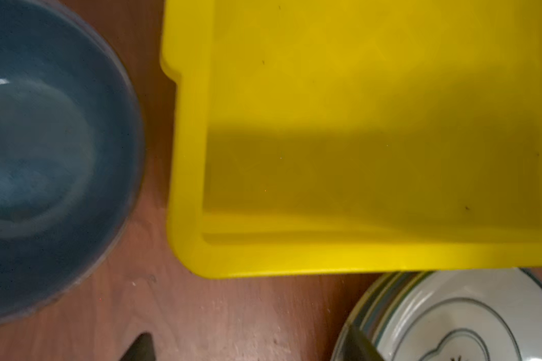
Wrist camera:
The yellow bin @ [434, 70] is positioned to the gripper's right.
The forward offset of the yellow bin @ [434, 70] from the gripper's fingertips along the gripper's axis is 23.2 centimetres.
